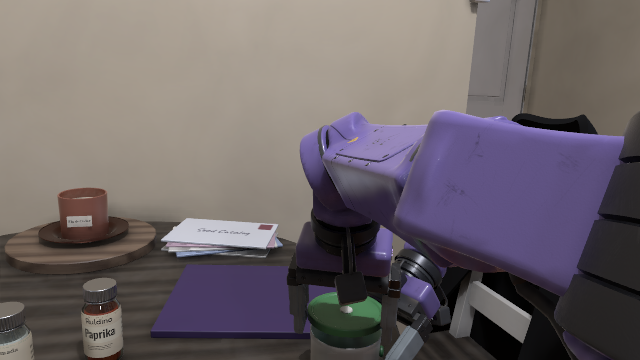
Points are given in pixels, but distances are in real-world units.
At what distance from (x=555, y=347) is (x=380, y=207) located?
79.9cm

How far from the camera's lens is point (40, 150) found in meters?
1.09

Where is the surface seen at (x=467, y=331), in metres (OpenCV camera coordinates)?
(0.385, 0.396, 1.251)

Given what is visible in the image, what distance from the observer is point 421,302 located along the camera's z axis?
0.60 metres

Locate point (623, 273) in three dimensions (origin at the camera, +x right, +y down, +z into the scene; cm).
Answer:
(7.6, 2.4, 12.1)

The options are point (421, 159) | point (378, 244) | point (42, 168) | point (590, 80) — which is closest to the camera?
point (421, 159)

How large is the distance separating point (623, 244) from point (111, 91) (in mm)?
1149

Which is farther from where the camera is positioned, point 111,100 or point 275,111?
point 275,111

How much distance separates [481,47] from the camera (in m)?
2.43

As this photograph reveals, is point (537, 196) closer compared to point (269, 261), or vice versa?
point (537, 196)

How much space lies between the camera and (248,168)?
4.030ft

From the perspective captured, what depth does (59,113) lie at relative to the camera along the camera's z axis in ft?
3.56

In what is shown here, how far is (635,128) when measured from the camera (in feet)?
0.45

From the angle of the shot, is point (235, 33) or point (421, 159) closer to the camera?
point (421, 159)

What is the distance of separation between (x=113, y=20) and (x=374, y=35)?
0.62 meters

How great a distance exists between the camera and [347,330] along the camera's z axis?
0.54 metres

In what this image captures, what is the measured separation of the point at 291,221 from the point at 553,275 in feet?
3.79

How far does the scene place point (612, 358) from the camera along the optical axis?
116 millimetres

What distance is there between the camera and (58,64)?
1.06 meters

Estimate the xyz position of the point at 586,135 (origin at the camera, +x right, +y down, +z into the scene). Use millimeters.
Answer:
(86, -14, 155)

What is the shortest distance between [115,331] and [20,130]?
27.24 inches

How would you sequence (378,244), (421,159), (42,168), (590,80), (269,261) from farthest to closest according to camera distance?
(590,80) > (42,168) > (269,261) > (378,244) > (421,159)

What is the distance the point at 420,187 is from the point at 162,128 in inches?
41.08
